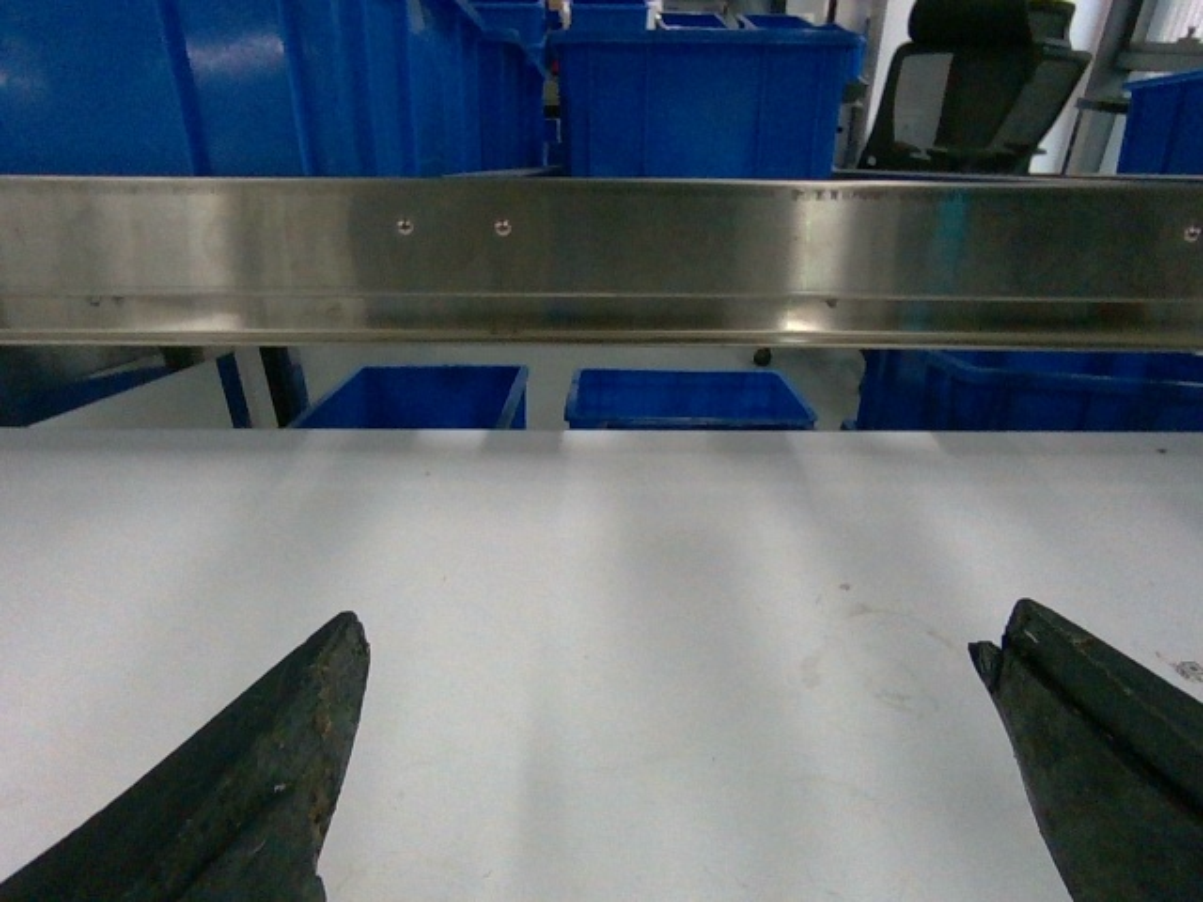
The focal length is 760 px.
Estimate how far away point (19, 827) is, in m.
0.282
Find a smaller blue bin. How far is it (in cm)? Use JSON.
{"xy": [608, 399], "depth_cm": 153.9}
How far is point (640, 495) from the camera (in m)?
0.482
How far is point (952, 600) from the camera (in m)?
0.399
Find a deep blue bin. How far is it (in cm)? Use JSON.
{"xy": [662, 76], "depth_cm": 88.4}
